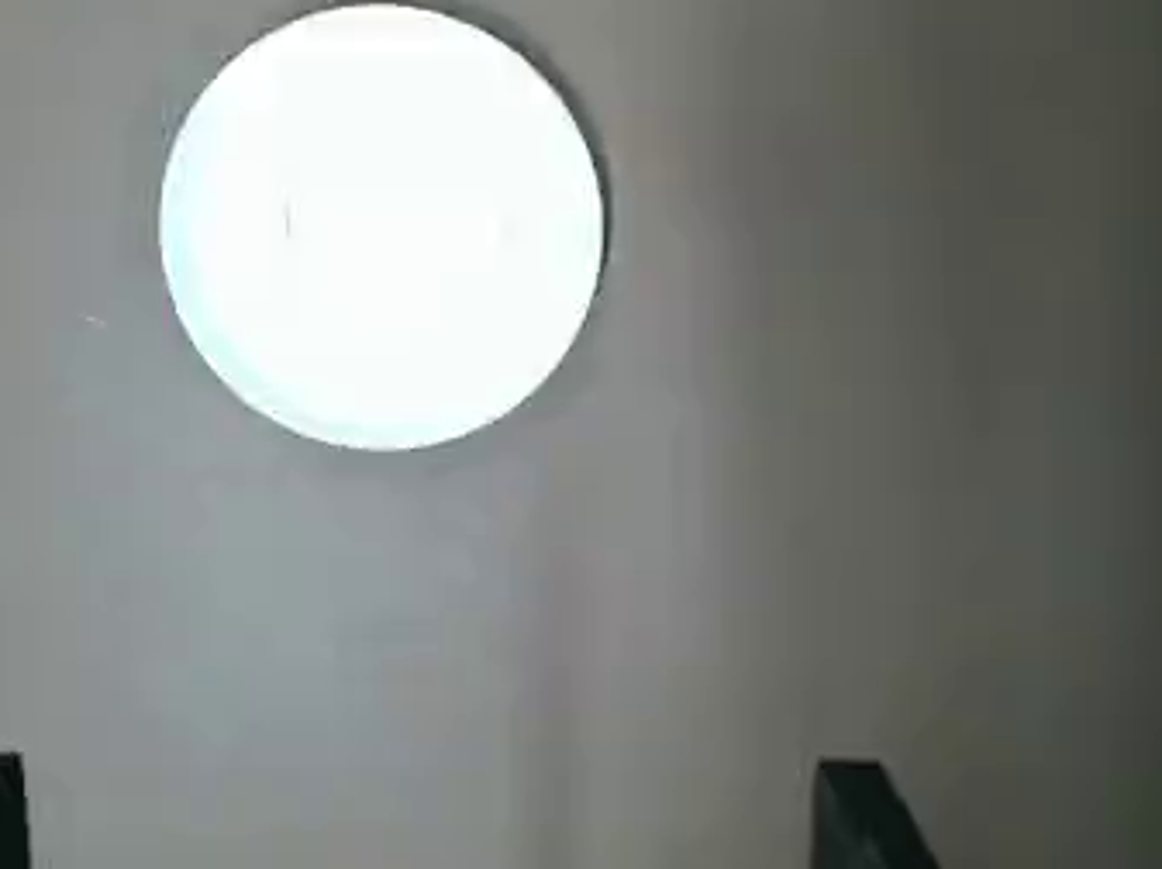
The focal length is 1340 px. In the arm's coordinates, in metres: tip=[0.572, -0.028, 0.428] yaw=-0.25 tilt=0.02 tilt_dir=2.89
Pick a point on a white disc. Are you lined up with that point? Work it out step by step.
White disc: pixel (384, 222)
Going straight down, the gripper lands at: (512, 341)
Gap right in the picture: about -0.055 m
Gap up in the picture: about 0.050 m
Picture right, in the arm's axes = (cos(yaw), sin(yaw)) = (cos(-0.25), sin(-0.25)) = (0.969, -0.247)
Picture up, in the arm's axes = (-sin(yaw), cos(yaw)) = (0.247, 0.969)
Move = gap right * picture right + gap up * picture up = -0.055 * (0.969, -0.247) + 0.050 * (0.247, 0.969) = (-0.041, 0.062) m
Goal = tip + move = (0.572, -0.028) + (-0.041, 0.062) = (0.531, 0.034) m
Distance to move = sqrt((-0.041)^2 + 0.062^2) = 0.074 m
Lined up (within 0.02 m)? 0.074 >= 0.02, so no
